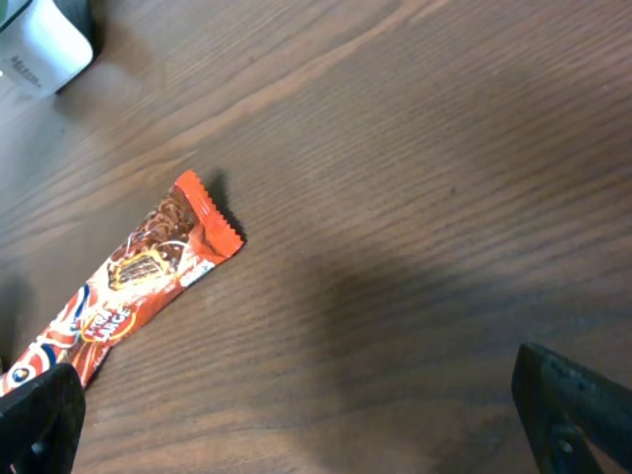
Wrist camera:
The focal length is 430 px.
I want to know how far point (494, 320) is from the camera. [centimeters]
14.2 cm

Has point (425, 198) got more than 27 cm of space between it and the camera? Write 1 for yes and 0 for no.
0

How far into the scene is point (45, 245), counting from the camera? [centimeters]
29.4 cm

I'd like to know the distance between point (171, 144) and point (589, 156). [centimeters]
22.4 cm

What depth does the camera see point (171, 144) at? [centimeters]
27.0 cm

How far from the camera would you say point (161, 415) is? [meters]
0.186 m

